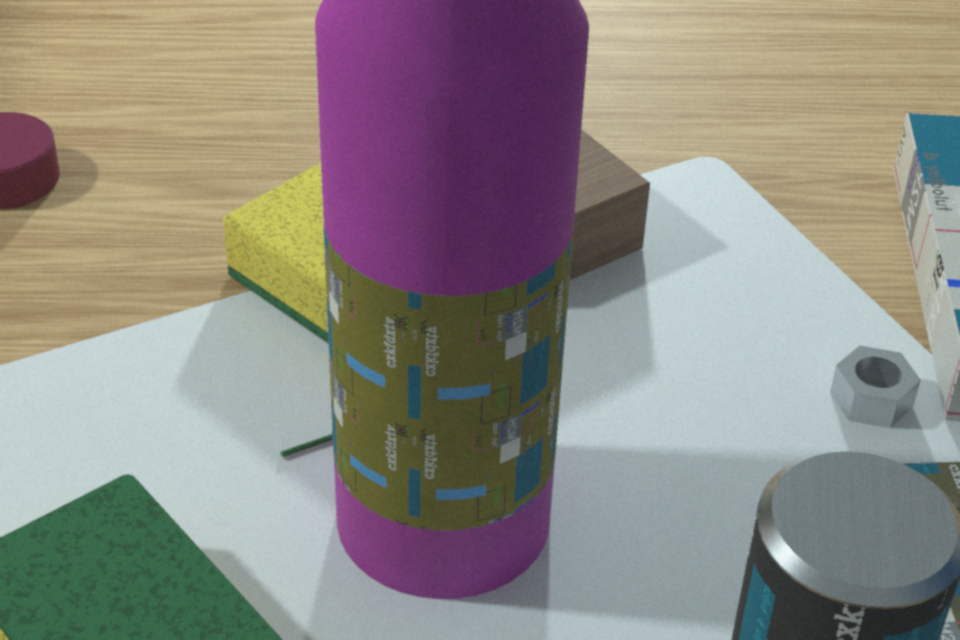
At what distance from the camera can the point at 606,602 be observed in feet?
2.141

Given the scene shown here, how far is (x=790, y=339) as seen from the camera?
0.775 metres

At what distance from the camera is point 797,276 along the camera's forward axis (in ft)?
2.658

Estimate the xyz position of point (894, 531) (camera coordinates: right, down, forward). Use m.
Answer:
(0.130, 0.066, 0.521)

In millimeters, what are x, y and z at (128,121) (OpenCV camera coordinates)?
(-190, -107, 898)

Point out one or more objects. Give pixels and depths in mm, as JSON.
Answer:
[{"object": "bolt", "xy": [306, 445], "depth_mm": 709}]

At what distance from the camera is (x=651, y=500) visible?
2.279ft

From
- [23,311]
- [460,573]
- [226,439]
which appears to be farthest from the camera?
[23,311]

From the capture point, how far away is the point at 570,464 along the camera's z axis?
70.9 centimetres

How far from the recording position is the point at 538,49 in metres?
0.506

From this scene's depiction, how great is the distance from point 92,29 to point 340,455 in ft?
1.428

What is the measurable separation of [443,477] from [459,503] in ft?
0.050

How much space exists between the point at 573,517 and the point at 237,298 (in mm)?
205

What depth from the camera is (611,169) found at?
0.804 metres

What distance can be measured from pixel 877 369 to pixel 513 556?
20.4 centimetres

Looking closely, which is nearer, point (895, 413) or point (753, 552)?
point (753, 552)

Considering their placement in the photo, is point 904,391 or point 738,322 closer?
point 904,391

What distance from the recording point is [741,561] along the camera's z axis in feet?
2.200
